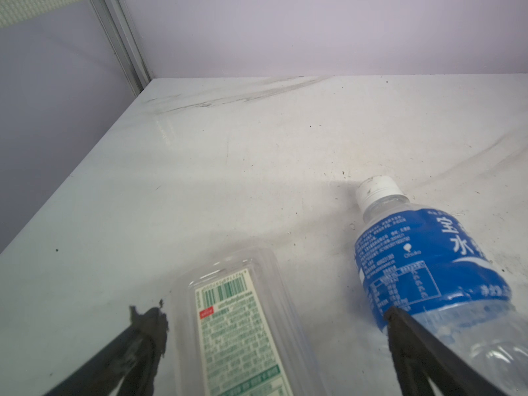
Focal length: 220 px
(1) Suppose this photo were printed on window glass so it reads correctly from indoors. Seen from outdoors, is the blue-labelled bottle seen at x=426, y=261 to the left or right of the green-printed label seen at x=238, y=328?
Solution: Left
(2) If the green-printed label seen at x=238, y=328 were packed so it is in the same image column as the blue-labelled bottle seen at x=426, y=261, would that mean pushing it left?
Solution: No
(3) Suppose you tipped the photo onto its side so its top edge faced right. Which of the green-printed label seen at x=238, y=328 or the blue-labelled bottle seen at x=426, y=261 would sit nearer the right edge?
Solution: The blue-labelled bottle
